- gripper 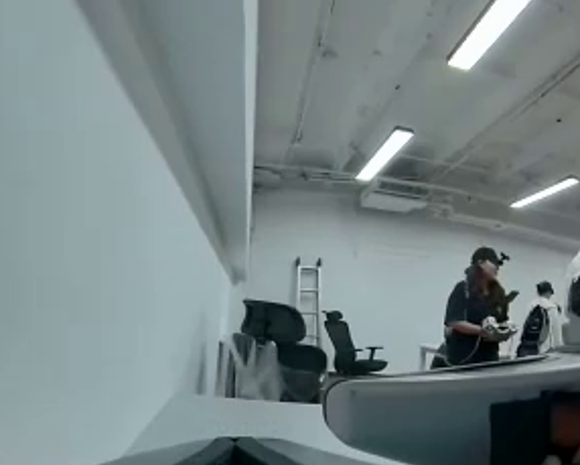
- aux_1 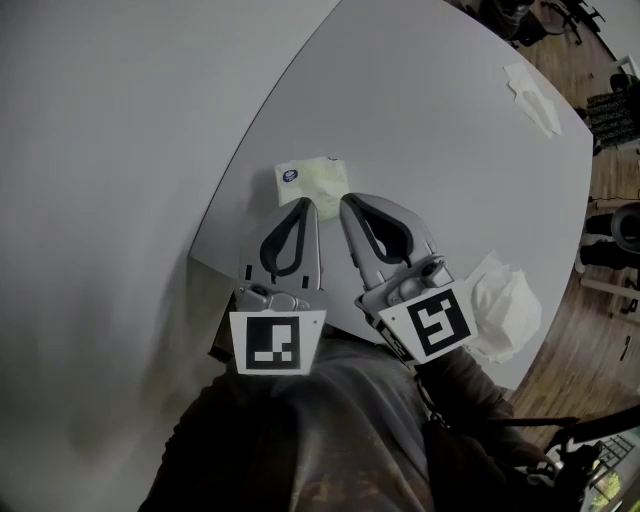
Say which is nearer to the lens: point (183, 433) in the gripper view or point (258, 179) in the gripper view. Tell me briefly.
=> Pretty sure it's point (183, 433) in the gripper view.
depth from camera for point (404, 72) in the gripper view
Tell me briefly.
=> 2.79 m or so.
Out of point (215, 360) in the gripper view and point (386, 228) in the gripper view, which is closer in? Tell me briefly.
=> I'd say point (215, 360) in the gripper view.
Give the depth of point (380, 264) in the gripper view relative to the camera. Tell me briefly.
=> Looks like 4.70 m.
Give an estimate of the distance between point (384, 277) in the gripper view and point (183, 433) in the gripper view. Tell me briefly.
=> About 4.47 m.
